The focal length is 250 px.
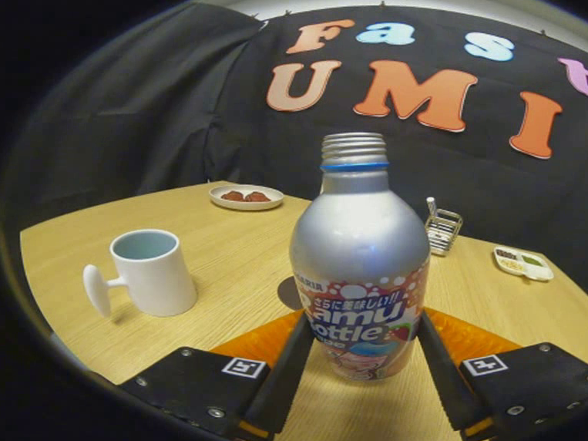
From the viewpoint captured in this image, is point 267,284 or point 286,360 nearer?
point 286,360

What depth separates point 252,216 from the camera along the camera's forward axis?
23.05 inches

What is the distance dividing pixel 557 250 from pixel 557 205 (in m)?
0.200

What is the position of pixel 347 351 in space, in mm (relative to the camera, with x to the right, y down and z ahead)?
(24, 78, 113)

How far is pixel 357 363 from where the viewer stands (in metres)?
0.116

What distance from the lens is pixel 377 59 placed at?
2.187 feet

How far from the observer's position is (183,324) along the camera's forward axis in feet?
0.758

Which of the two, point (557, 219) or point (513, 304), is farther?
point (557, 219)

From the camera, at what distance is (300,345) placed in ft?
0.378

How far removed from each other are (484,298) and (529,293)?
14.8 cm

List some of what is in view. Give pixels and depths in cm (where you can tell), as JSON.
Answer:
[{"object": "wooden table", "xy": [228, 276], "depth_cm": 33.8}, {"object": "silver bottle", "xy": [361, 245], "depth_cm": 9.0}, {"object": "small white tray", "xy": [524, 262], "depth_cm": 42.3}, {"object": "white cup", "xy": [155, 270], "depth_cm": 20.9}, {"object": "orange coaster", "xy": [481, 339], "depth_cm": 8.0}, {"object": "small plate", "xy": [246, 196]}]

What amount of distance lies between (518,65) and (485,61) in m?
0.128

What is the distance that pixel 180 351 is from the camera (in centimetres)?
8.5

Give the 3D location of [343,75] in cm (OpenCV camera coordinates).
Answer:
(13.6, -58.9, 74.1)

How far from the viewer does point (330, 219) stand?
98mm

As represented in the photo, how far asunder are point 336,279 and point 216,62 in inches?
42.83

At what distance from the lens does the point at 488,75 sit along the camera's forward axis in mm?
499

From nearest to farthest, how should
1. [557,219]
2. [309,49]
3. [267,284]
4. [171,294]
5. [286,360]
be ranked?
[286,360]
[171,294]
[267,284]
[557,219]
[309,49]
